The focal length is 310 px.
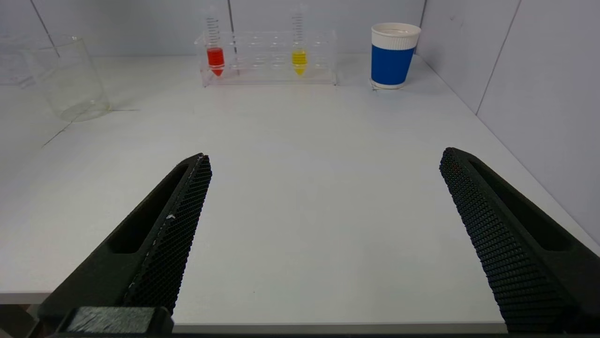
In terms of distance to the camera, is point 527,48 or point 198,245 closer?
point 198,245

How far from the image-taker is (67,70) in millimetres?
398

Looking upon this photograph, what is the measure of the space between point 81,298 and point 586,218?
0.367m

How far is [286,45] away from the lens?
663 millimetres

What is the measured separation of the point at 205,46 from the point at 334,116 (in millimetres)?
255

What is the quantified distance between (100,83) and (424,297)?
19.79 inches

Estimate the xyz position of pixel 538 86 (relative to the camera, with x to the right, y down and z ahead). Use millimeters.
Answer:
(254, -93, 325)

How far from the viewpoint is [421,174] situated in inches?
13.23

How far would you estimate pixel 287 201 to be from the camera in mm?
305

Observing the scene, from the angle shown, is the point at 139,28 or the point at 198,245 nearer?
the point at 198,245

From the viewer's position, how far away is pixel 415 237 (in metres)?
0.267

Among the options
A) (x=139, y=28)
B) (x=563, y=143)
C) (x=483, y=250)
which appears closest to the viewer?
(x=483, y=250)

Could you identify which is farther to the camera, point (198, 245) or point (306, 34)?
point (306, 34)

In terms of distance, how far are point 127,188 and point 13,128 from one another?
10.01 inches

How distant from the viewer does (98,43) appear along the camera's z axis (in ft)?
2.169

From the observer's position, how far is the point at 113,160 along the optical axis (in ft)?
1.187

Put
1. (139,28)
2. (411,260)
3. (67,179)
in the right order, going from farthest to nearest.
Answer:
(139,28)
(67,179)
(411,260)

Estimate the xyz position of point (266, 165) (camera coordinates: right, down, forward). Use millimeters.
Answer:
(-41, -9, 351)

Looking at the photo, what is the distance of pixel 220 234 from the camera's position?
272mm

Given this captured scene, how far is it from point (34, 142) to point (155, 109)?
0.154 metres

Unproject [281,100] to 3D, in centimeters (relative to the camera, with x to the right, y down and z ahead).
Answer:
(-3.2, -11.5, 48.5)

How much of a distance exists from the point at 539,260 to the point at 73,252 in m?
0.316

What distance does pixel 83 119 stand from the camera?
0.439 m
